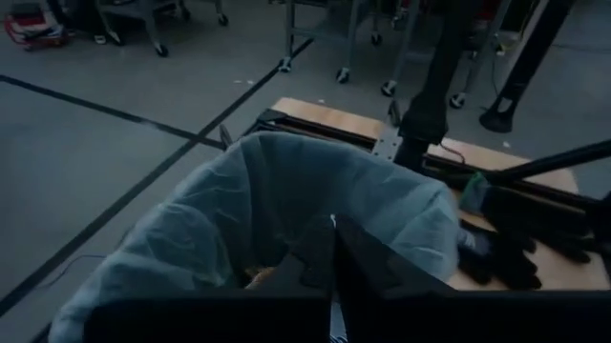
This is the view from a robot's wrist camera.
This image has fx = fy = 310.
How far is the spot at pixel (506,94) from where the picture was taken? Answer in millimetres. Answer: Roughly 2284 mm.
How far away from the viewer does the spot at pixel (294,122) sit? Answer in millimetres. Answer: The depth is 764 mm.
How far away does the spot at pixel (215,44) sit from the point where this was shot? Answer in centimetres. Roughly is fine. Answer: The depth is 325 cm.
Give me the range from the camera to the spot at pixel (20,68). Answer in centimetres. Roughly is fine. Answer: Around 270 cm.
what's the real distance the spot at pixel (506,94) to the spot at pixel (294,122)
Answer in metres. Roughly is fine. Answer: ~2.20 m
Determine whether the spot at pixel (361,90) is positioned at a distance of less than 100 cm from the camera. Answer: No
